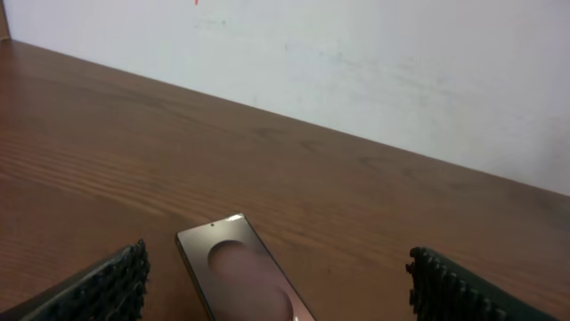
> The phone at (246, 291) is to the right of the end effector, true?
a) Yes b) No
b
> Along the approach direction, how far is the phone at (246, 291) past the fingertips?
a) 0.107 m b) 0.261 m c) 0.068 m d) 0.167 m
a
